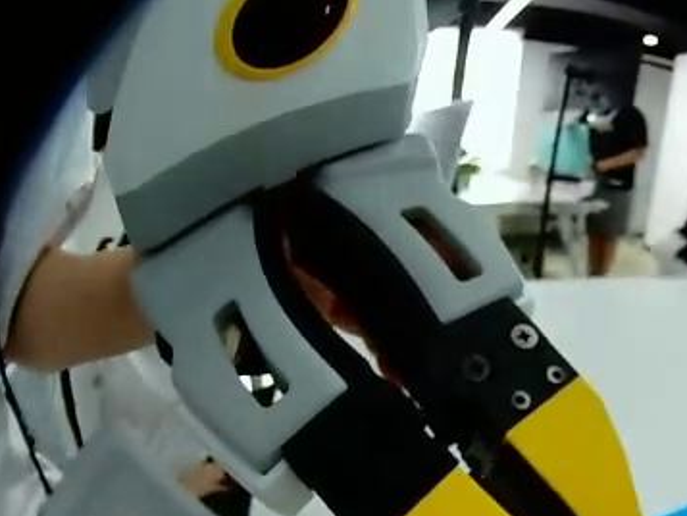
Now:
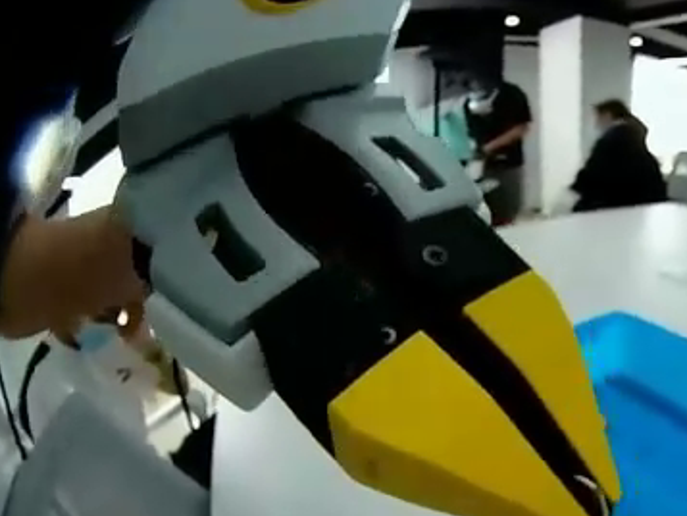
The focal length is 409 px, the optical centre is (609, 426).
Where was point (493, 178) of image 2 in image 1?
[603, 198]
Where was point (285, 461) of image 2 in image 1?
out of view
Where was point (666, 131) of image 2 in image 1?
out of view
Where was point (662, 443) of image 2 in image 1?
out of view
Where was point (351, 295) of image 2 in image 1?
moved
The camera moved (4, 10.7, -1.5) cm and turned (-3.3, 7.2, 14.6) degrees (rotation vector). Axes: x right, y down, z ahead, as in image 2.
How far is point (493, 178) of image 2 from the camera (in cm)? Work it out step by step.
In image 1: (603, 198)
Lens distortion: too large to triangulate
Estimated depth ≈ 195.0 cm
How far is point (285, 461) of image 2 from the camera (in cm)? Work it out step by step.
In image 1: out of view, so can't triangulate
Estimated depth ≈ 24.1 cm
